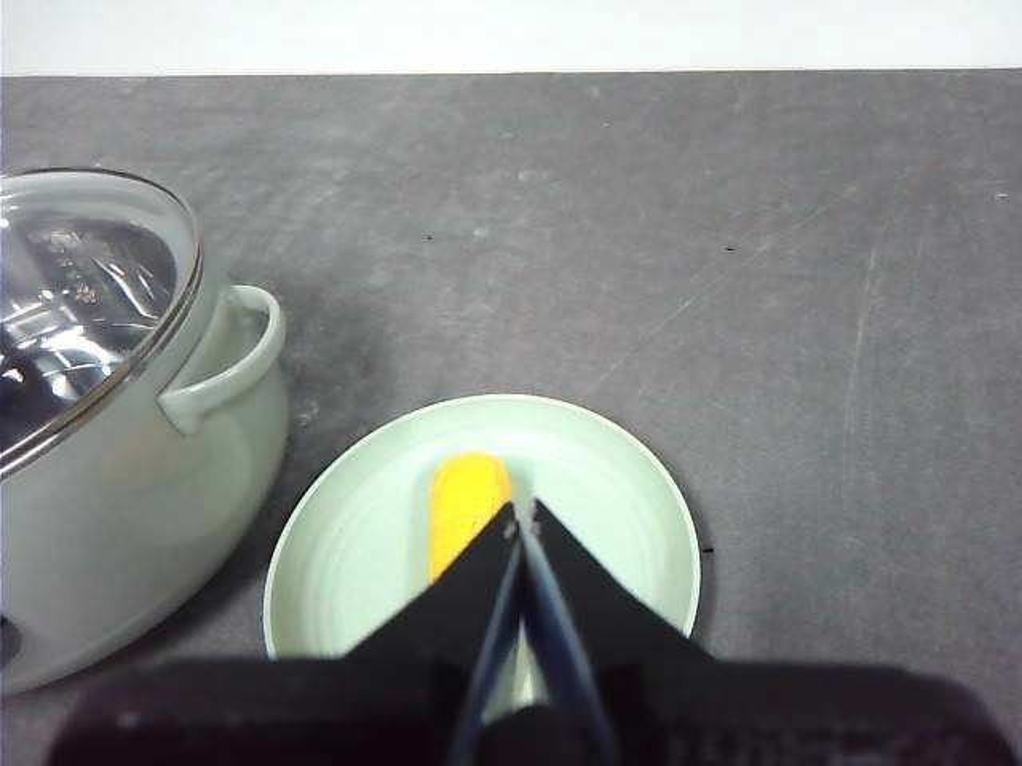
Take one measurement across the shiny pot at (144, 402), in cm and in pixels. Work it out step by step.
Actual span ≈ 22.0 cm
Edge pixels: (143, 181), (143, 631)
Span in the image = 631 - 181 = 450 px
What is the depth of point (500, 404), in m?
0.400
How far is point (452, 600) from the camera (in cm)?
9.1
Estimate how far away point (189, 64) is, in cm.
82.4
